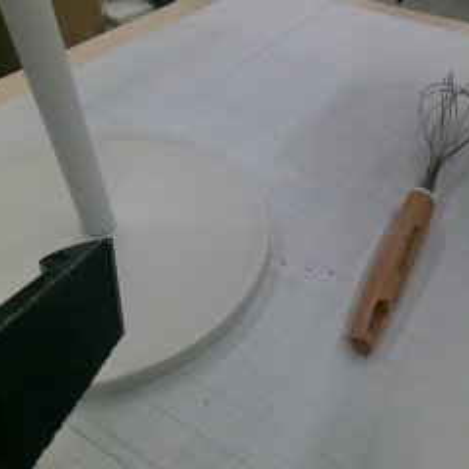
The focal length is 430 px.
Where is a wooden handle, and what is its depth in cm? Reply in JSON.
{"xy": [407, 235], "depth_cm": 25.9}
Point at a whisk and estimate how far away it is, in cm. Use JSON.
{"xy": [452, 102], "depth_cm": 42.6}
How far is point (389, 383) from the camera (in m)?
0.215
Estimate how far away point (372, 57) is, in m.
0.485
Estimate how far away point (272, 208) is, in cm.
29.8
